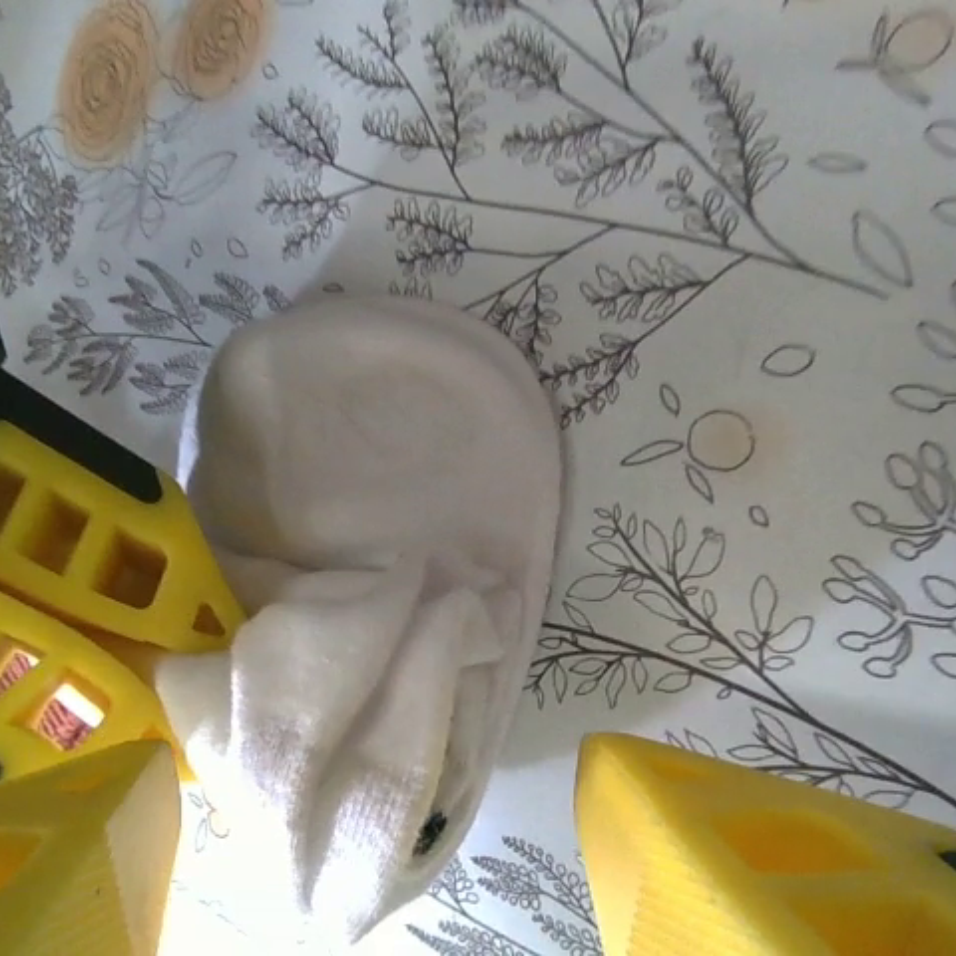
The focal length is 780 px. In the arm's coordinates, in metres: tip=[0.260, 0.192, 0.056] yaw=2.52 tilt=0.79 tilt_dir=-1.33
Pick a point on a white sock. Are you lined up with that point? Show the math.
White sock: pixel (383, 459)
Going straight down, the gripper lands at: (396, 765)
Offset right in the picture ≈ -0.025 m
Offset up in the picture ≈ 0.041 m
Picture right, in the arm's axes = (cos(yaw), sin(yaw)) = (cos(2.52), sin(2.52)) = (-0.813, 0.582)
Picture up, in the arm's axes = (-sin(yaw), cos(yaw)) = (-0.582, -0.813)
Move = offset right * picture right + offset up * picture up = -0.025 * (-0.813, 0.582) + 0.041 * (-0.582, -0.813) = (-0.004, -0.048) m
Target = tip + move = (0.260, 0.192) + (-0.004, -0.048) = (0.256, 0.144) m
Length of the move = sqrt((-0.004)^2 + (-0.048)^2) = 0.048 m
Lined up (within 0.02 m)? 0.048 >= 0.02, so no
